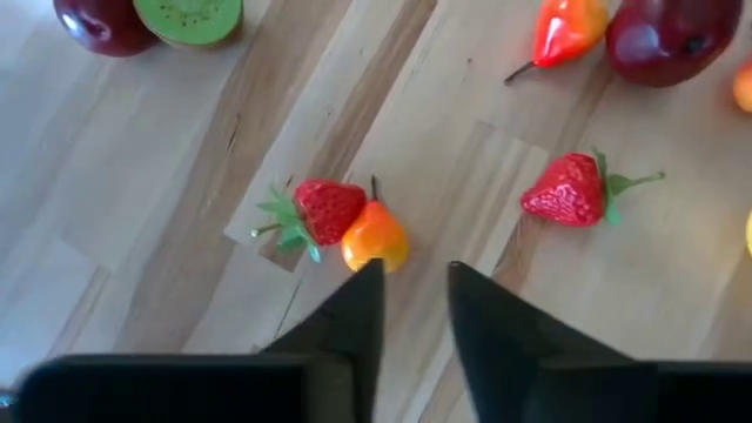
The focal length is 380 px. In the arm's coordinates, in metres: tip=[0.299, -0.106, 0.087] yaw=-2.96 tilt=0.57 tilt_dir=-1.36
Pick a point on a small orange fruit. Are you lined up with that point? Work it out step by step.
Small orange fruit: pixel (375, 240)
Going straight down, the gripper lands at: (403, 289)
Gap right in the picture ~ -0.013 m
Gap up in the picture ~ 0.020 m
Picture right, in the arm's axes = (cos(yaw), sin(yaw)) = (cos(-2.96), sin(-2.96)) = (-0.984, -0.181)
Picture up, in the arm's axes = (-sin(yaw), cos(yaw)) = (0.181, -0.984)
Move = gap right * picture right + gap up * picture up = -0.013 * (-0.984, -0.181) + 0.020 * (0.181, -0.984) = (0.016, -0.017) m
Target = tip + move = (0.299, -0.106) + (0.016, -0.017) = (0.315, -0.123) m
Distance to move = sqrt(0.016**2 + (-0.017)**2) = 0.023 m
Lined up (within 0.02 m)? 0.023 >= 0.02, so no
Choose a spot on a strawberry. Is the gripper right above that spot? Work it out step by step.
Strawberry: pixel (323, 210)
Going straight down, the gripper lands at: (403, 289)
Gap right in the picture ~ -0.036 m
Gap up in the picture ~ 0.033 m
Picture right, in the arm's axes = (cos(yaw), sin(yaw)) = (cos(-2.96), sin(-2.96)) = (-0.984, -0.181)
Picture up, in the arm's axes = (-sin(yaw), cos(yaw)) = (0.181, -0.984)
Move = gap right * picture right + gap up * picture up = -0.036 * (-0.984, -0.181) + 0.033 * (0.181, -0.984) = (0.041, -0.026) m
Target = tip + move = (0.299, -0.106) + (0.041, -0.026) = (0.340, -0.132) m
Distance to move = sqrt(0.041**2 + (-0.026)**2) = 0.049 m
Lined up (within 0.02 m)? 0.049 >= 0.02, so no
